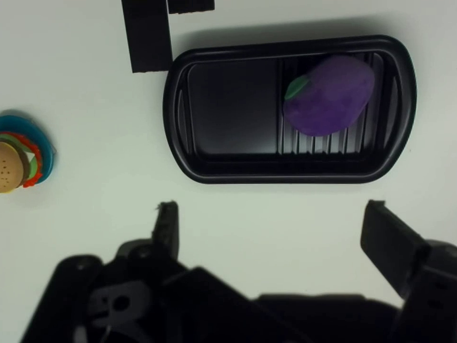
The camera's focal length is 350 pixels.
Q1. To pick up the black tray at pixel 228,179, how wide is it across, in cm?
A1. 15.5 cm

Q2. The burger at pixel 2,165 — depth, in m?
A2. 0.426 m

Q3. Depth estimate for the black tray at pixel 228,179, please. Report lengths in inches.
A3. 16.5 in

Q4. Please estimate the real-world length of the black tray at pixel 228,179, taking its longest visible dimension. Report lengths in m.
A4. 0.260 m

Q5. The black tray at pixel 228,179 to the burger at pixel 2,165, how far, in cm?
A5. 27.6 cm

